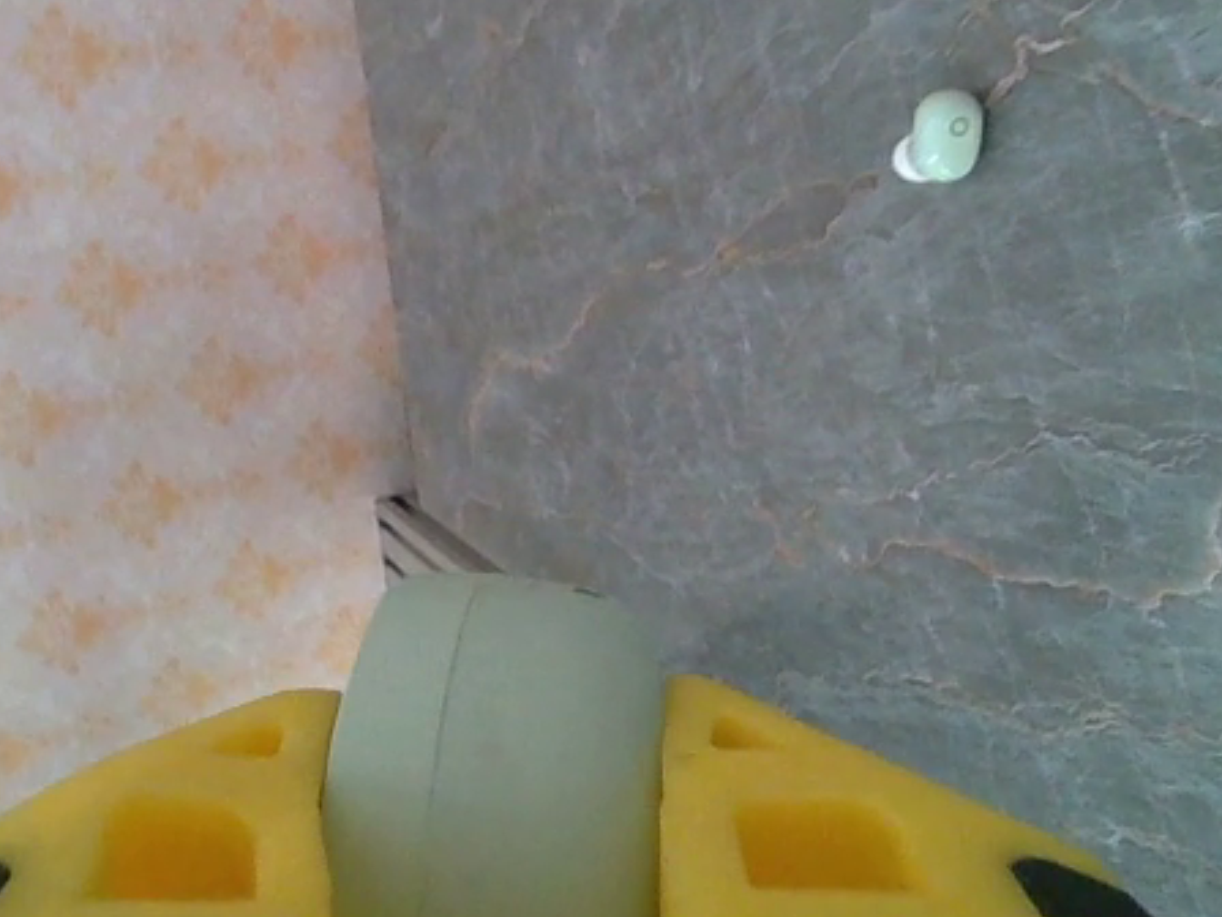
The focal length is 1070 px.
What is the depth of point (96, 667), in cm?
69.9
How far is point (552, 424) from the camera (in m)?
0.492
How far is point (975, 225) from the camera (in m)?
0.260
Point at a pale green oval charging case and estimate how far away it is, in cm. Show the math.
Position in the image: (486, 716)
Edge pixels: (325, 787), (656, 787)
Apparent size = 656 - 325 = 331 px
Actual size ≈ 2.3 cm
Distance = focal length · actual size / apparent size = 1070 · 2.3 / 331 = 7.4 cm
